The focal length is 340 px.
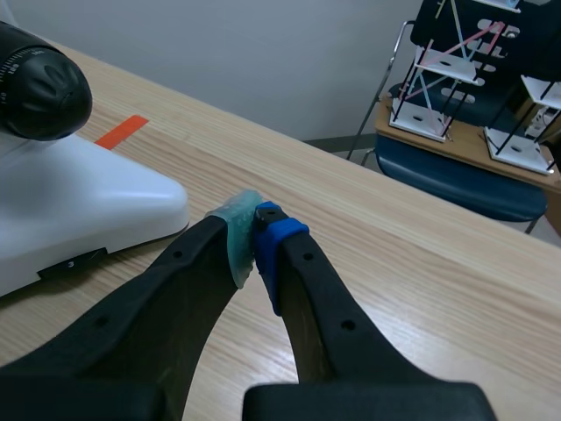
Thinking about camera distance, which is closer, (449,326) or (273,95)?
(449,326)

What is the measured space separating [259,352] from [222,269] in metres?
0.148

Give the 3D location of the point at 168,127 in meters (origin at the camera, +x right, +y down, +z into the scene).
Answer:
(-0.129, -0.089, 0.375)

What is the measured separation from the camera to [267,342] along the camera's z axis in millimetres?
238

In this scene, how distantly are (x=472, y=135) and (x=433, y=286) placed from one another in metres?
0.834

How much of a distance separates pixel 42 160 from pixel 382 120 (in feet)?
2.868

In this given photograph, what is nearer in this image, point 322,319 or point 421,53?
point 322,319

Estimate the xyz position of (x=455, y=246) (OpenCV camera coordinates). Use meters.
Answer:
(0.157, 0.035, 0.317)

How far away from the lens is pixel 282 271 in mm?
100

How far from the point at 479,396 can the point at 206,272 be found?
0.072 m

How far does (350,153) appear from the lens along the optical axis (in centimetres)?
145.2

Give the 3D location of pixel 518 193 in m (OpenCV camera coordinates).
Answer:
(0.595, -0.039, 0.869)

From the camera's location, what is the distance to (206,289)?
0.320 ft

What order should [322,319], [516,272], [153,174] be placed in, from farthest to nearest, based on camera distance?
[516,272]
[153,174]
[322,319]

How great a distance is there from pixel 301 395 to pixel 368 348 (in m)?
0.023

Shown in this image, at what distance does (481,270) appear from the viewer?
30.3cm

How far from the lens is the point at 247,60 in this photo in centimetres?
102.4

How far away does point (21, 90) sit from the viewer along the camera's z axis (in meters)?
0.163

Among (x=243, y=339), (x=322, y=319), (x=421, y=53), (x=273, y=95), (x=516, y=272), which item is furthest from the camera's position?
(x=273, y=95)

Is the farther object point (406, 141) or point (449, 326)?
point (406, 141)

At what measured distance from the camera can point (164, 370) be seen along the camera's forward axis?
78 millimetres

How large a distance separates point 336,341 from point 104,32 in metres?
0.934

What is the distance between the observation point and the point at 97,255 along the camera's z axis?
0.241m
